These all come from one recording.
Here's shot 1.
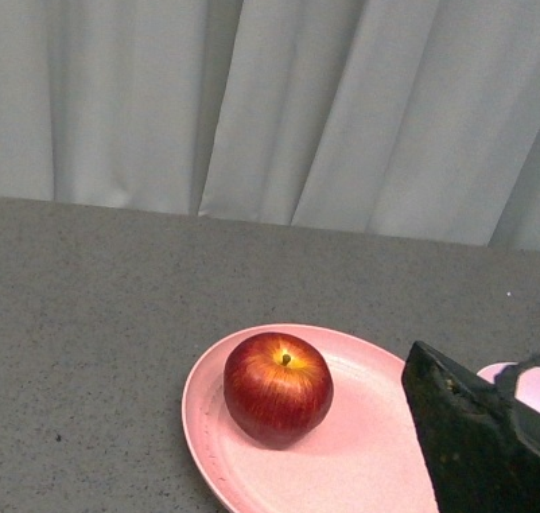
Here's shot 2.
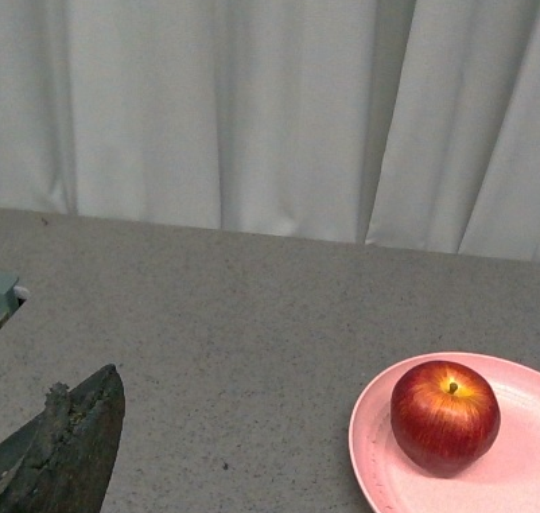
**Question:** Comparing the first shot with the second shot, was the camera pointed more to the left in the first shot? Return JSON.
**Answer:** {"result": "no"}

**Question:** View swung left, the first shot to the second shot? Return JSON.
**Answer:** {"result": "yes"}

